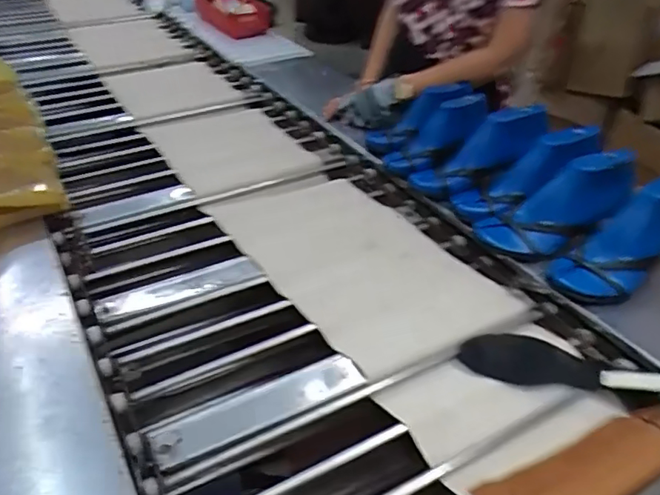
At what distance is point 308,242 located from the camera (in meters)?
0.962

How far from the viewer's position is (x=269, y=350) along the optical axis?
0.753 meters

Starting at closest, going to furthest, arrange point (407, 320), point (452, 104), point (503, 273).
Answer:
1. point (407, 320)
2. point (503, 273)
3. point (452, 104)

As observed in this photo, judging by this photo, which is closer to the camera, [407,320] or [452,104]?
[407,320]

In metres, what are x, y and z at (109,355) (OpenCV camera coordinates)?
(-0.306, 0.149, 0.725)

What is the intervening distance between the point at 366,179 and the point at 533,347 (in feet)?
1.610

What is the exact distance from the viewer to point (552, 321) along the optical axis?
831 mm

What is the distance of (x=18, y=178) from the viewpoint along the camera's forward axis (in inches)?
36.39

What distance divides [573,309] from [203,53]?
1.363m

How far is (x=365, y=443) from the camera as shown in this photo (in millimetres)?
655

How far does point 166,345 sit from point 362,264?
1.107 feet

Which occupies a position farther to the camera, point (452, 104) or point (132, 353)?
point (452, 104)

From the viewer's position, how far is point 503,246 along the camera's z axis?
2.992ft

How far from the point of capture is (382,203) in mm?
1068

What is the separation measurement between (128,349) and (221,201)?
0.397 m

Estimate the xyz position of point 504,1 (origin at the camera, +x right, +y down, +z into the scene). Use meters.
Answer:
(0.334, -0.473, 1.067)

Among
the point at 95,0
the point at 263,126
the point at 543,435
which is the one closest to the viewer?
the point at 543,435

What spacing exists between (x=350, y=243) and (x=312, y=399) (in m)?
0.333

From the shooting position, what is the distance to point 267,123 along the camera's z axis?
1347mm

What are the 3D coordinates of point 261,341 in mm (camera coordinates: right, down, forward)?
(-99, 134, 764)

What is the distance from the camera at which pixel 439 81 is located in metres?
1.169

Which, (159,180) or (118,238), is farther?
(159,180)

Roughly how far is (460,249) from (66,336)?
64.7 centimetres
